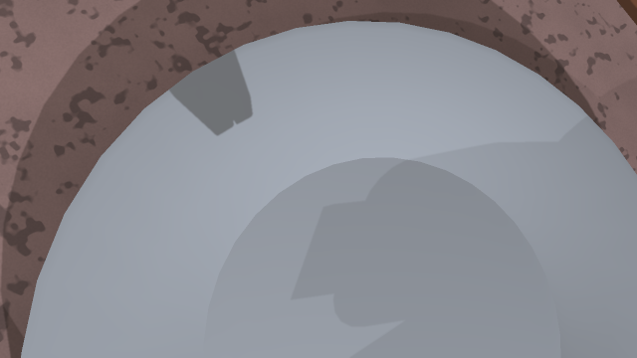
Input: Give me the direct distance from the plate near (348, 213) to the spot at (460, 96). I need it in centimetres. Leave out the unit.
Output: 6.4
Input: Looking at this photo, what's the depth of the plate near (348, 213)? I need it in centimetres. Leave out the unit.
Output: 17.6
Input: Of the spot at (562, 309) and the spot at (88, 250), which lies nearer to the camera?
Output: spot at (88, 250)
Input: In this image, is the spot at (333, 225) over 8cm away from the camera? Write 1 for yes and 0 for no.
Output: 1
